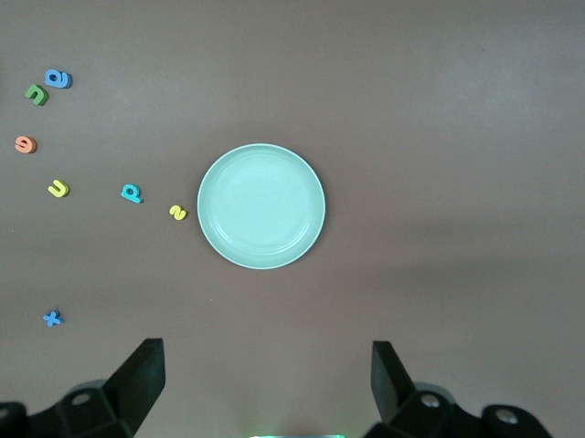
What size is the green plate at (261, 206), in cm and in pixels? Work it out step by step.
Real size ≈ 20.0 cm
Opposite edges: (196, 206), (325, 206)
Apparent size = 325 - 196 = 129 px
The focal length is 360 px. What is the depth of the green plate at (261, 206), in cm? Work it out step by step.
Depth = focal length · real size / apparent size = 360 · 20.0 / 129 = 55.8 cm
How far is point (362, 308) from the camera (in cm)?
61.1
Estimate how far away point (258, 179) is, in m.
0.558
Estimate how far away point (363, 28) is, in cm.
51.8
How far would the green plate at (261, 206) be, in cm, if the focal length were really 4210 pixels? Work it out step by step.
Depth = focal length · real size / apparent size = 4210 · 20.0 / 129 = 652.7 cm
